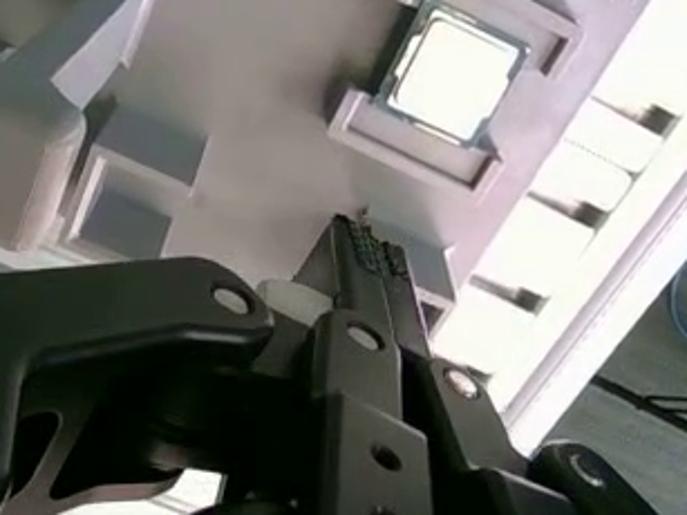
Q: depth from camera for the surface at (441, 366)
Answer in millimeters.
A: 132
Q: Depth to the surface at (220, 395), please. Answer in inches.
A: 4.3
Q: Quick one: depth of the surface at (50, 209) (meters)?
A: 0.169
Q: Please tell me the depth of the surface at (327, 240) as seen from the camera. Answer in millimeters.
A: 167
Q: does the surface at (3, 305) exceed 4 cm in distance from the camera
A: Yes
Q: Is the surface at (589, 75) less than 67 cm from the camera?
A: Yes
